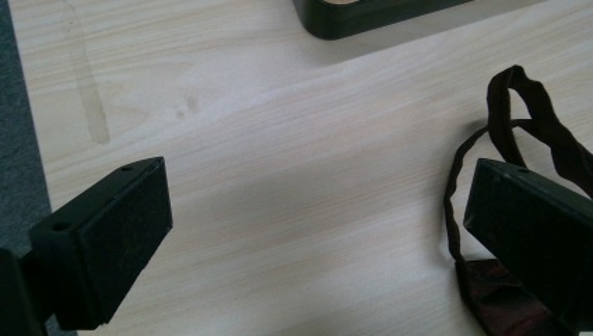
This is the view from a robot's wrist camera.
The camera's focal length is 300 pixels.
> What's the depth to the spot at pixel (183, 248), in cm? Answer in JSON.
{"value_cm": 15.3}
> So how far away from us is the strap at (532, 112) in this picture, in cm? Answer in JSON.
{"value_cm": 16.2}
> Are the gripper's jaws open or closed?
Open
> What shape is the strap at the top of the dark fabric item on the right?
A loop
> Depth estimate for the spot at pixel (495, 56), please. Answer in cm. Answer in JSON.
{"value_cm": 18.0}
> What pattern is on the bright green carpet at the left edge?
The carpet is dark bluish-grey, not bright green
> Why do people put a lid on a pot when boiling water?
The lid traps heat, so the water boils faster.
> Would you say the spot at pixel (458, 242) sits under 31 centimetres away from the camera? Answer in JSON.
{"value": true}
